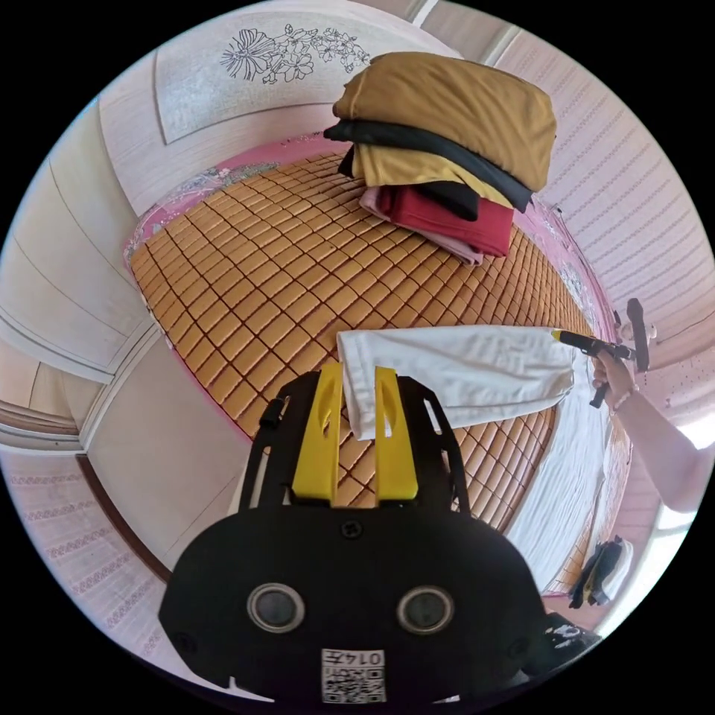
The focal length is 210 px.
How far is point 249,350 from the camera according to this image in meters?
0.238

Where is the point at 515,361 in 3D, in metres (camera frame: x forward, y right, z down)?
(0.327, 0.290, -0.006)

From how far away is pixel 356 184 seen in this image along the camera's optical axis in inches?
14.43

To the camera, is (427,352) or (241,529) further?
(427,352)

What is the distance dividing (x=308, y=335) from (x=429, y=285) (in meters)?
0.217

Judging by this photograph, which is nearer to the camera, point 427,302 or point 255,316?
point 255,316

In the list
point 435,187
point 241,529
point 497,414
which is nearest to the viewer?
point 241,529

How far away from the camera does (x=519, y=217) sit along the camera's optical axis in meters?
0.598

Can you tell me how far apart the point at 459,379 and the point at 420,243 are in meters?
0.265

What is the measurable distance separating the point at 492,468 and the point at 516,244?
66.2cm

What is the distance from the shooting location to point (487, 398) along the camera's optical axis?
29.3 cm

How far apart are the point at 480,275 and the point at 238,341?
46.3cm

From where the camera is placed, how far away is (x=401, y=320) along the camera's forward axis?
298 millimetres

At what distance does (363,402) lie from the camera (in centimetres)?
25.5

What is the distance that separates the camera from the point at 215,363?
225 mm

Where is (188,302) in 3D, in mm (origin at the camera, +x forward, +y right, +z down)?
(230, -245, -89)

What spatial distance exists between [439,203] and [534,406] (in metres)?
0.394

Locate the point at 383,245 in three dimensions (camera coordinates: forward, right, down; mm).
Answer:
(329, 40, -207)

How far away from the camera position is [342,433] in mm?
239

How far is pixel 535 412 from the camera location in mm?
321

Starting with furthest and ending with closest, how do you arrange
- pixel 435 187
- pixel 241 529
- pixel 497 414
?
pixel 497 414 → pixel 435 187 → pixel 241 529

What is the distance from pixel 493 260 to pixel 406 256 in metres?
0.271

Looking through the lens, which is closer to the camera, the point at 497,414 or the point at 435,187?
the point at 435,187
